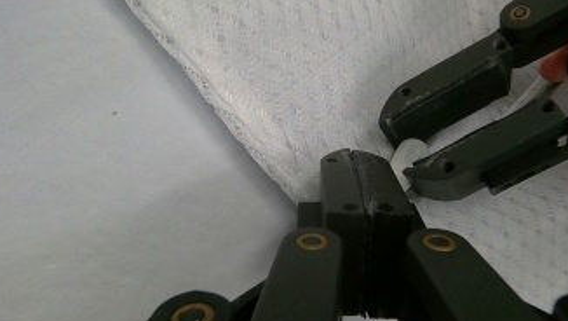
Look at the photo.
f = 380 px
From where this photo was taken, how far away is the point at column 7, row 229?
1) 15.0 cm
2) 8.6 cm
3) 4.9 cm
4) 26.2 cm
2
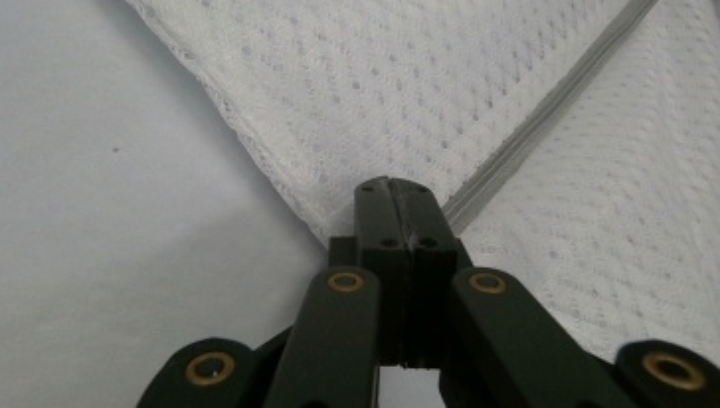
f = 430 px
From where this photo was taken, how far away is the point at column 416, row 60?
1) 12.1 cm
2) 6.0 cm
1
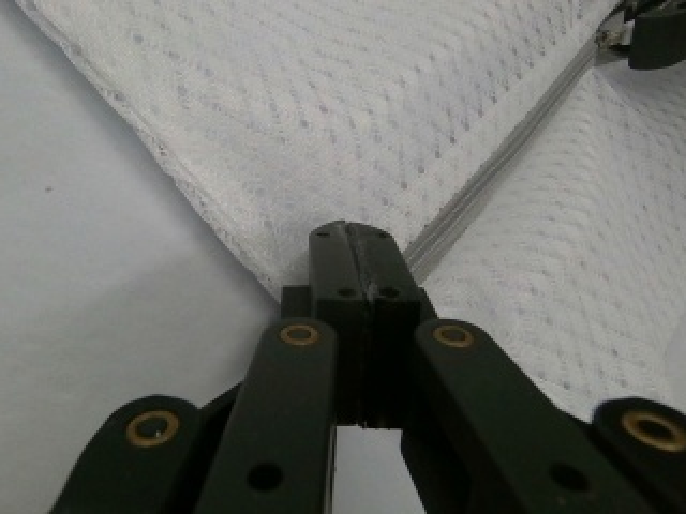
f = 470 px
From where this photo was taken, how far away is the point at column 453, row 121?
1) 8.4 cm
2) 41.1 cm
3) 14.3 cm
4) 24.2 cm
3
